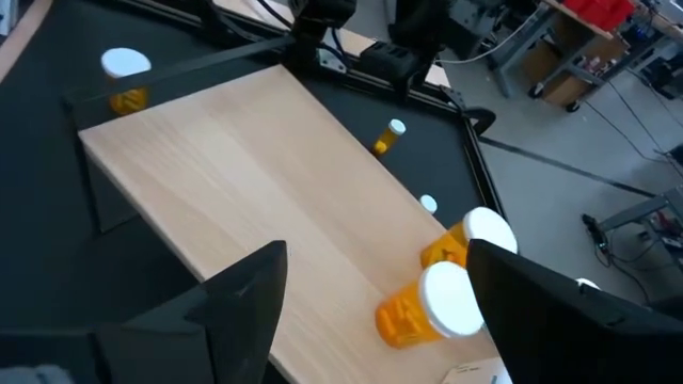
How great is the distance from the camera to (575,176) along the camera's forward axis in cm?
279.1

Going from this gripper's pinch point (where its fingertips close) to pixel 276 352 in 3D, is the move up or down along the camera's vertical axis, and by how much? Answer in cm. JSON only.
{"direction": "down", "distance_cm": 7.8}

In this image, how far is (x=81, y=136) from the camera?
0.744 ft

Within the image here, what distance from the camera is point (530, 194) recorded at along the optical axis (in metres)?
2.348

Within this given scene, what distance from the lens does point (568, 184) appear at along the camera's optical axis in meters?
2.671

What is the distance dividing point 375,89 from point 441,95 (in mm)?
172

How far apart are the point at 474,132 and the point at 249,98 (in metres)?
0.546

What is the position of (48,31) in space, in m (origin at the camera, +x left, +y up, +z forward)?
(0.364, 0.201, 0.424)

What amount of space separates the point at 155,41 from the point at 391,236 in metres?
0.442

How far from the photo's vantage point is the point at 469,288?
0.706 ft

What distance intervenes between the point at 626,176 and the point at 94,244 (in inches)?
161.97

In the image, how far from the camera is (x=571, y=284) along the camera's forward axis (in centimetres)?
7.4

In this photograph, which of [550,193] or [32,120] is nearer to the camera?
[32,120]

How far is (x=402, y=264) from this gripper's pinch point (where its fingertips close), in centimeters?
18.8

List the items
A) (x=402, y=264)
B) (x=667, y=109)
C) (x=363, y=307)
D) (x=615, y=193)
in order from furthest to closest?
1. (x=667, y=109)
2. (x=615, y=193)
3. (x=402, y=264)
4. (x=363, y=307)

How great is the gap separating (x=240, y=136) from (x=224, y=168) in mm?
36

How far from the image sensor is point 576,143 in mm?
3117

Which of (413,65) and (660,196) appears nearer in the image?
(413,65)

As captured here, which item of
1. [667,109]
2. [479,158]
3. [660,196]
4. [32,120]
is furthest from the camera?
[667,109]

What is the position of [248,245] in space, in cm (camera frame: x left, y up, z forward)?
(6.5, -3.6, 23.8)

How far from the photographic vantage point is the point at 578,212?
251.7cm

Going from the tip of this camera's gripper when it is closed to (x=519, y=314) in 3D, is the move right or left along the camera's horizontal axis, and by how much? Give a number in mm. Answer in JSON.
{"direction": "right", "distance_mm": 30}

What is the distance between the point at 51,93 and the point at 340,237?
37.4 cm

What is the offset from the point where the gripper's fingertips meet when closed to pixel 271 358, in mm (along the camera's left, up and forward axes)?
(54, -82, 102)

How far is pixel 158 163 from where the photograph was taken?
0.789 ft

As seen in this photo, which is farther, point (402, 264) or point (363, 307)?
point (402, 264)

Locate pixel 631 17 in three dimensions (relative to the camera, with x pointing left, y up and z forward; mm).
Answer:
(-2255, 1380, 2684)
